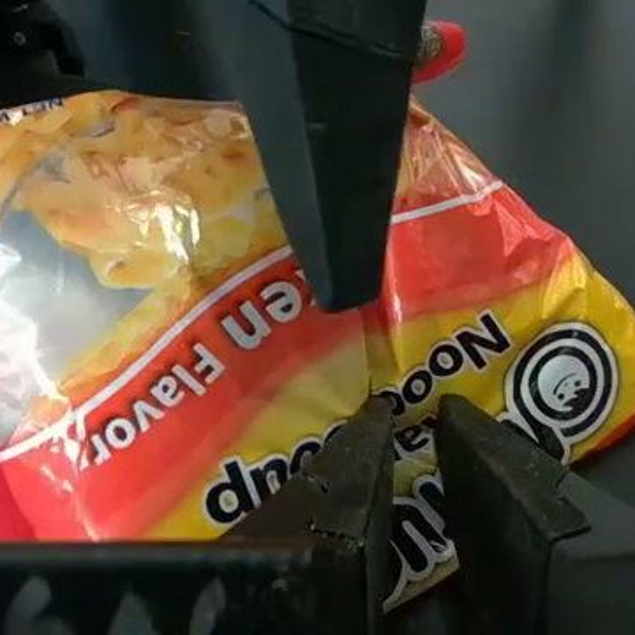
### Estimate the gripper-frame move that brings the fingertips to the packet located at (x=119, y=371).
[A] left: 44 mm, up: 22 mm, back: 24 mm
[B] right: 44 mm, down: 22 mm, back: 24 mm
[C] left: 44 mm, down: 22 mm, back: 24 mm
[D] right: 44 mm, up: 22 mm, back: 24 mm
A

